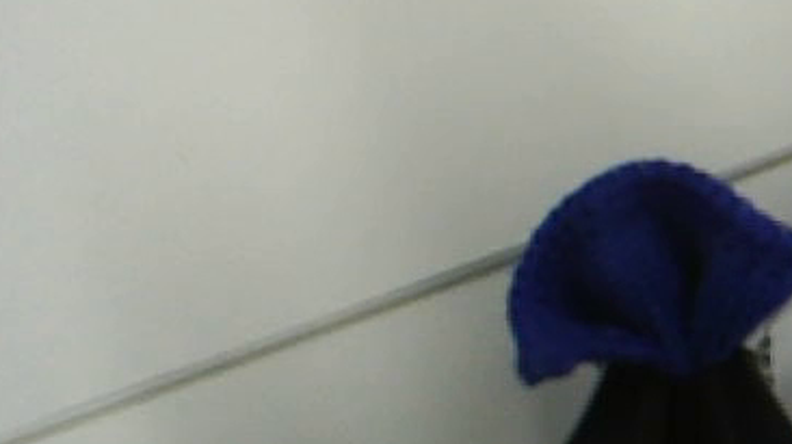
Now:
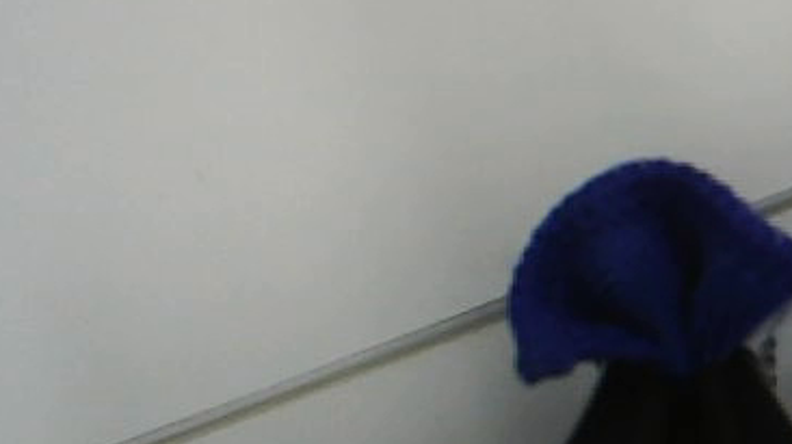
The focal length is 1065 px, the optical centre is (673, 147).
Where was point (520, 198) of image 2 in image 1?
[491, 173]
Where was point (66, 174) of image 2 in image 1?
[79, 143]
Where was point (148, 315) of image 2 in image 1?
[159, 271]
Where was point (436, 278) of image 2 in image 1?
[416, 243]
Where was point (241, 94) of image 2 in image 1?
[238, 73]
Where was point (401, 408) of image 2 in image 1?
[386, 356]
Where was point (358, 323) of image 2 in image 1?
[347, 282]
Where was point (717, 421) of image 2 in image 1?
on the gripper
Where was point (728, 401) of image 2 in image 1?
on the gripper
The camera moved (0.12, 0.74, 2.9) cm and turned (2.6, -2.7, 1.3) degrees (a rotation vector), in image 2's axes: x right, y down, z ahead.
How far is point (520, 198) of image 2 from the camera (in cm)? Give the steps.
Same point in image 1: (491, 173)
Lens distortion: small
Without the rotation = (491, 173) rotated by (-2.6, 2.7, -1.3) degrees = (543, 225)
Parallax in y = 225 - 198 = 27 px
Pixels from centre = 225 - 147 = 78 px
Depth = (focal length × move down - pixels from centre × move ahead) / parallax = (1065 × 0.74 - 78 × 2.9) / 27 = (788.1 - 226.2) / 27 = 561.9 / 27 = 20.8 cm
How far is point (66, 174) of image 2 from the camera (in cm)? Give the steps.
Same point in image 1: (79, 143)
Lens distortion: small
Without the rotation = (79, 143) rotated by (-2.6, 2.7, -1.3) degrees = (143, 203)
Parallax in x = 143 - 66 = 77 px
Pixels from centre = 143 - 673 = -530 px
Depth = (focal length × move right - pixels from centre × move ahead) / parallax = (1065 × 0.12 - (-530) × 2.9) / 77 = (127.8 - (-1537)) / 77 = 1664.8 / 77 = 21.6 cm
